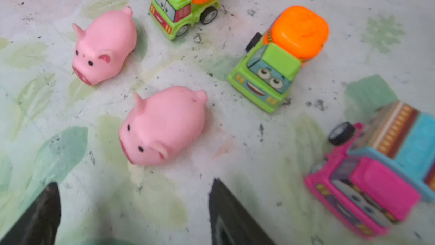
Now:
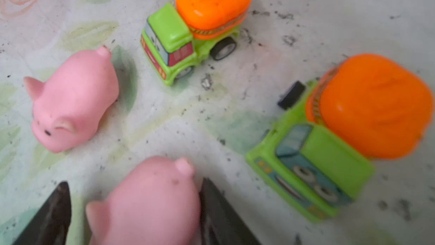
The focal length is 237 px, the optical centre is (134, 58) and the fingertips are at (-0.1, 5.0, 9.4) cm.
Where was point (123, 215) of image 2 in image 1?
[153, 105]
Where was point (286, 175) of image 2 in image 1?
[253, 80]
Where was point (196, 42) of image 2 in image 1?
[193, 5]
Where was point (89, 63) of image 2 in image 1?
[118, 17]
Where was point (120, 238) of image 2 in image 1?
[152, 120]
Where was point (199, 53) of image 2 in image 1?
[194, 15]
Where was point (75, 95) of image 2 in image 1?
[111, 37]
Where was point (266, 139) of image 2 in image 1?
[240, 63]
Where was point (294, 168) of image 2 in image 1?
[258, 71]
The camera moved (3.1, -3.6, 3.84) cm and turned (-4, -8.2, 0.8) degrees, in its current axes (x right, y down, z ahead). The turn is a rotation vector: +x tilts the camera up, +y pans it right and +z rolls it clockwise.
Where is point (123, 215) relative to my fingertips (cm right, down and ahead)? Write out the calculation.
Same point in image 1: (153, 105)
Lens distortion: small
Corrected for the turn = (153, 105) rotated by (4, 8.2, -0.8) degrees = (188, 88)
Shift in y = 88 - 215 = -127 px
Pixels from centre = 88 - 58 = 30 px
Depth = (focal length * move down - pixels from centre * move ahead) / shift = (237 * (-3.6) - 30 * 3.84) / (-127) = (-853.2 - 115.2) / (-127) = -968.4 / (-127) = 7.6 cm
Right of the camera: about -0.4 cm
Down from the camera: about 4.7 cm
Offset = (right, down, depth) - fingertips = (-0.4, 4.7, 7.6) - (-0.1, 5.0, 9.4) = (-0.3, -0.3, -1.8) cm
Between the fingers? maybe
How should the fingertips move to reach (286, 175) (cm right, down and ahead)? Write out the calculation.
Same point in image 1: (253, 80)
Lens distortion: small
Corrected for the turn = (253, 80) rotated by (4, 8.2, -0.8) degrees = (299, 63)
Shift in y = 63 - 175 = -112 px
Pixels from centre = 63 - 58 = 5 px
Depth = (focal length * move down - pixels from centre * move ahead) / shift = (237 * (-3.6) - 5 * 3.84) / (-112) = (-853.2 - 19.2) / (-112) = -872.4 / (-112) = 7.8 cm
Right of the camera: about 5.0 cm
Down from the camera: about 3.6 cm
Offset = (right, down, depth) - fingertips = (5.0, 3.6, 7.8) - (-0.1, 5.0, 9.4) = (5.1, -1.4, -1.6) cm
Between the fingers? no
